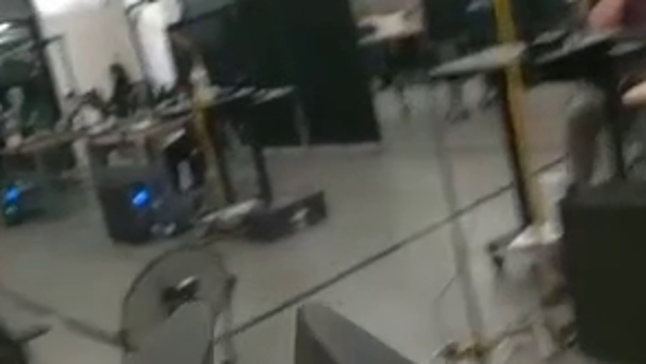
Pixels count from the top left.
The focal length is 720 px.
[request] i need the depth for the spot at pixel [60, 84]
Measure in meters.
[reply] 5.27
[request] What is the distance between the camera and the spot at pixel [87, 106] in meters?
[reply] 5.34
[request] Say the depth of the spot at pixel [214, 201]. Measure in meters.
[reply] 5.29
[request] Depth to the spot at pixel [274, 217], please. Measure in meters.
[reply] 4.85
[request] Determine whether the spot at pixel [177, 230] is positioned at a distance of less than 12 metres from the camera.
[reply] yes
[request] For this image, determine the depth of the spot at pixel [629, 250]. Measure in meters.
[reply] 2.52
